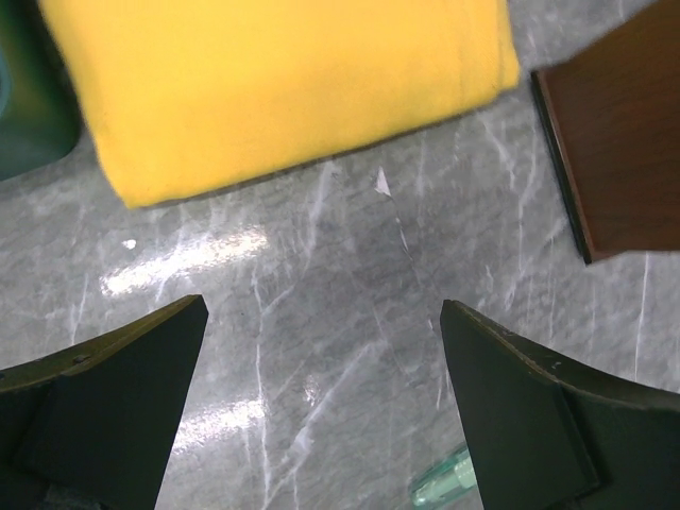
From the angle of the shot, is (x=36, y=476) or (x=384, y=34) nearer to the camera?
(x=36, y=476)

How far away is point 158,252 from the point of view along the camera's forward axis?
11.01 inches

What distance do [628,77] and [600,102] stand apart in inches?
0.90

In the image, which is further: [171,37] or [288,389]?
[288,389]

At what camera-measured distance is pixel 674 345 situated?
32.3cm

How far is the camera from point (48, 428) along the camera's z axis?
7.0cm

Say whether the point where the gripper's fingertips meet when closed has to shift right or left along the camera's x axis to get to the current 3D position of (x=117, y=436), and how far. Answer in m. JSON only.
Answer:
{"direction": "left", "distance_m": 0.043}

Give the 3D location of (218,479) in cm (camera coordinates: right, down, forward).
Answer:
(-8.4, 15.5, 28.7)

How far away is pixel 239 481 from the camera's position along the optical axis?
28.9 cm

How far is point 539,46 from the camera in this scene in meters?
0.30

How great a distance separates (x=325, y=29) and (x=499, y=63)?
115mm

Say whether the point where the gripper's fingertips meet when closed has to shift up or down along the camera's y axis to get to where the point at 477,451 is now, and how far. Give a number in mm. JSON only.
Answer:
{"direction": "down", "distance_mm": 34}

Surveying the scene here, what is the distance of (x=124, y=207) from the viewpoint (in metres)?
0.28

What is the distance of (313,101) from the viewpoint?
260 mm

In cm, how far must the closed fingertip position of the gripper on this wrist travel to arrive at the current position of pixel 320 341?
14.9

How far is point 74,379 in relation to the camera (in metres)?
0.08

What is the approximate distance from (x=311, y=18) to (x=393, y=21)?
0.05m

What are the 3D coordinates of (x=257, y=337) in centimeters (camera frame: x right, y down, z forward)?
(-5.6, 5.5, 28.8)

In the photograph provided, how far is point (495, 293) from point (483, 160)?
9.8cm

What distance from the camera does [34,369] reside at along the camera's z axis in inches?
3.23

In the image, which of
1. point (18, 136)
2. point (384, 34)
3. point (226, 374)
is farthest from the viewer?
point (226, 374)

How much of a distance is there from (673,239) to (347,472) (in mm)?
253

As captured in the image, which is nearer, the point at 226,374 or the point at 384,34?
the point at 384,34

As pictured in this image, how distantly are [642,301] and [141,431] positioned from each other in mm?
357

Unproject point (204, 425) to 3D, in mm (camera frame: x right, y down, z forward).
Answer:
(-93, 116, 285)

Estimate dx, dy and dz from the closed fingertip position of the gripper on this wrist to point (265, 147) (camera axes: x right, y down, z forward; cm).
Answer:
(-4.0, -8.6, 10.9)

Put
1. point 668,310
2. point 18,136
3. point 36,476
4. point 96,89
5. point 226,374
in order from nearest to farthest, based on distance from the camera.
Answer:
1. point 36,476
2. point 18,136
3. point 96,89
4. point 226,374
5. point 668,310
